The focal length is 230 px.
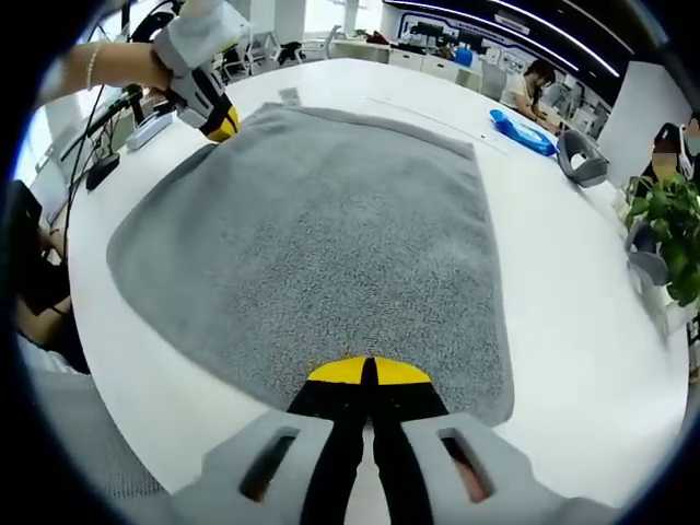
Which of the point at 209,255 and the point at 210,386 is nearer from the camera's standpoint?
the point at 210,386

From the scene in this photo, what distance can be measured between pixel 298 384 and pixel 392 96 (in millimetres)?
514

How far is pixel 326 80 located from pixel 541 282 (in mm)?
611

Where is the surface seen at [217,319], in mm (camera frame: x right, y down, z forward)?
(-90, 40, 120)

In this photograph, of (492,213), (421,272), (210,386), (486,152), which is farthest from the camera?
(486,152)

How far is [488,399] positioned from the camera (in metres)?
0.109

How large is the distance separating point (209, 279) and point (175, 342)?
5.2cm

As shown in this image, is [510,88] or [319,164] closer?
[319,164]

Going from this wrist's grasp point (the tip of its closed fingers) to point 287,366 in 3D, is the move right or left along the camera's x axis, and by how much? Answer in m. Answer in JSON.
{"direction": "left", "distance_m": 0.053}

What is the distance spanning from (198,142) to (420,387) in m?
0.383

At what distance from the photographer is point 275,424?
52 mm

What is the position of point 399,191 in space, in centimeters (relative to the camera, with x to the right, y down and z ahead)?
(3.4, -5.8, 20.5)

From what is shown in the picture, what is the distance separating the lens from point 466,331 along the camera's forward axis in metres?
0.134

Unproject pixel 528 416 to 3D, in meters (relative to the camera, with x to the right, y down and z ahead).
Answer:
(0.119, 0.115, 0.101)

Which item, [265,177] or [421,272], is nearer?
[421,272]

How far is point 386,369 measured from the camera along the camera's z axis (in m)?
0.092

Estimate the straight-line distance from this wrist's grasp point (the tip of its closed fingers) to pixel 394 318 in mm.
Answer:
20

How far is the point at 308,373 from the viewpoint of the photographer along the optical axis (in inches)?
4.40

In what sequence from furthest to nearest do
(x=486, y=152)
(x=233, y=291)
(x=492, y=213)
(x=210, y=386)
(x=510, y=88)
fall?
(x=510, y=88)
(x=486, y=152)
(x=492, y=213)
(x=233, y=291)
(x=210, y=386)

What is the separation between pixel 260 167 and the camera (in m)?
0.205

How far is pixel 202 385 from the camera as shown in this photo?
0.098m

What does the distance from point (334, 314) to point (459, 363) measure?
0.084m

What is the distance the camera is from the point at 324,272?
5.86 inches

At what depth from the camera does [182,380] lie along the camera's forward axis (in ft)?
0.315

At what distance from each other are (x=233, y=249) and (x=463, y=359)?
174 mm

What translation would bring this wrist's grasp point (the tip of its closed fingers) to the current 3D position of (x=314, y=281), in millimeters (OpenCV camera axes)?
(-42, -39, 17)

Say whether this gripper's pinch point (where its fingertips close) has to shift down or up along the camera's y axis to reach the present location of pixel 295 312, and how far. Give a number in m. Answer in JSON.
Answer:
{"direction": "up", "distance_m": 0.021}
